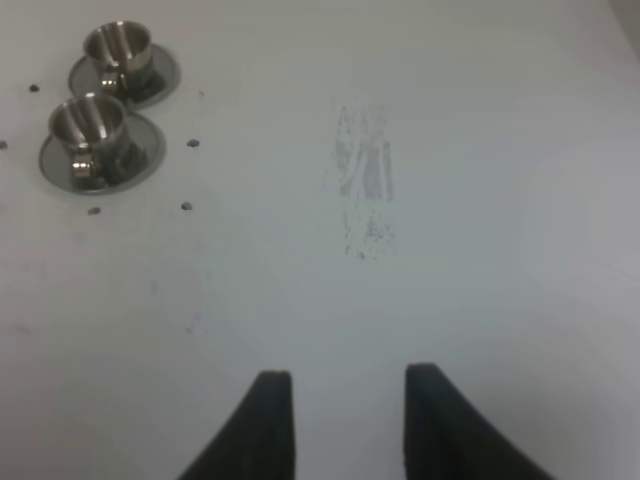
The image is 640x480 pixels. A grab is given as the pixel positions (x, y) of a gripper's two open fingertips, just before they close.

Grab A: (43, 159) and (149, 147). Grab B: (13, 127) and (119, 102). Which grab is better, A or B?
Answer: A

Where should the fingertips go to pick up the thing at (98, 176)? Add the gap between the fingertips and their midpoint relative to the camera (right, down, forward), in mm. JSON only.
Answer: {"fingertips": [[42, 132], [151, 140]], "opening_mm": 89, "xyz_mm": [-175, -85, 481]}

